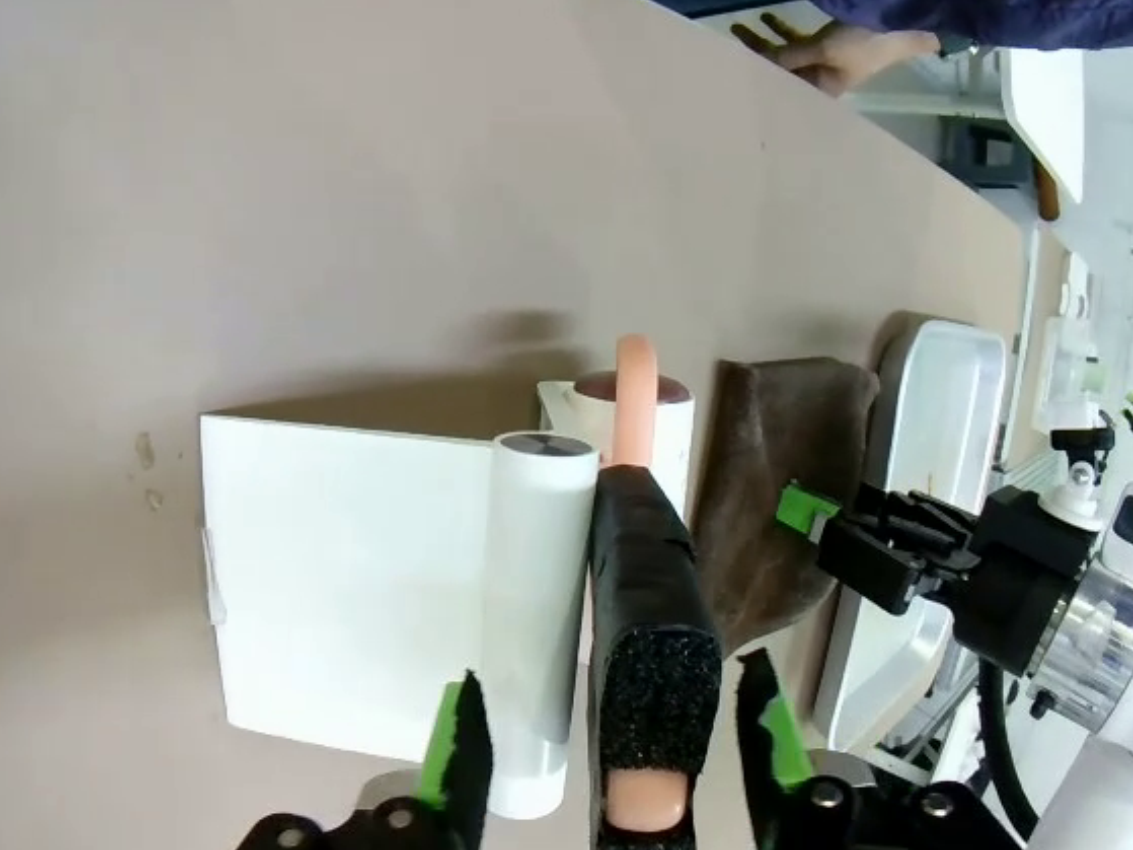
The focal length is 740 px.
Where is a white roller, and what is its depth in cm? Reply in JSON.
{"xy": [544, 471], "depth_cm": 16.8}
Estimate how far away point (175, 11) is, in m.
0.151
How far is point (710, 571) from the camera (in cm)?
36.9
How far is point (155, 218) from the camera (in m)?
0.168
